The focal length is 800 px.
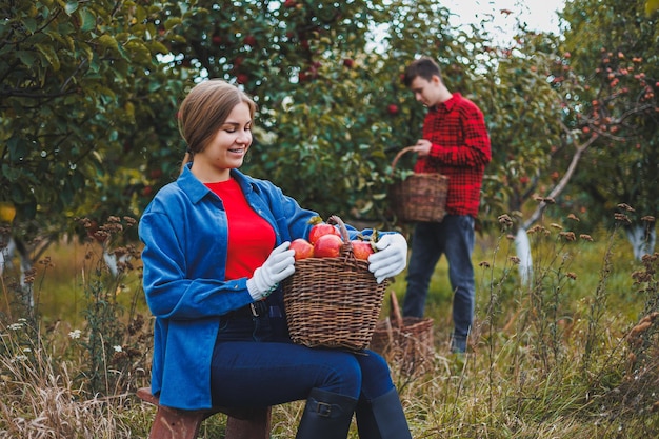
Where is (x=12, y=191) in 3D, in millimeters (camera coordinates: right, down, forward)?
(-1581, -142, 3988)

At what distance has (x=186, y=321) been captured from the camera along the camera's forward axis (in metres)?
2.31

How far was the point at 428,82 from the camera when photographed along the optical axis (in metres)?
4.75

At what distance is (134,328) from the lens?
341cm

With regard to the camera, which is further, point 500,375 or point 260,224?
point 500,375

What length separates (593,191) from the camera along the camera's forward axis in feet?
29.6

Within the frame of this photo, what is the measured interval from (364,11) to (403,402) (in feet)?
8.87

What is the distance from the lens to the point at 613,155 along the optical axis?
309 inches

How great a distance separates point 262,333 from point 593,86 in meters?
5.41

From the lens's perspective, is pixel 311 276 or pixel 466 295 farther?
pixel 466 295

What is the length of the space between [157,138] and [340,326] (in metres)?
3.30

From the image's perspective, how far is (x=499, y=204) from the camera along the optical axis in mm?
5586

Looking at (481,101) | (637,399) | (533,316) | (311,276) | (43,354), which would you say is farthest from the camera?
(481,101)

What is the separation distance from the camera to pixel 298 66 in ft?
17.2

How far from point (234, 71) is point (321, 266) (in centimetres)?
321

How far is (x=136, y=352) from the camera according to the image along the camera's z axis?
3.12 metres

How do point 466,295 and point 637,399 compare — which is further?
point 466,295

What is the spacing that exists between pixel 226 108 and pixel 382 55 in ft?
10.6

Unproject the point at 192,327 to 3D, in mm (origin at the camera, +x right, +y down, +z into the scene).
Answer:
(-395, 312, 2301)

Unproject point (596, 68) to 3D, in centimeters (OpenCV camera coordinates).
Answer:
(222, -125, 665)

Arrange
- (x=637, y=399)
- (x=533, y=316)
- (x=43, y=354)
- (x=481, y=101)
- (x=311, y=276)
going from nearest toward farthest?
(x=311, y=276), (x=637, y=399), (x=43, y=354), (x=533, y=316), (x=481, y=101)

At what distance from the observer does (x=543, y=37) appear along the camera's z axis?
6379mm

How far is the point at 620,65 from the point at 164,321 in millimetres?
5287
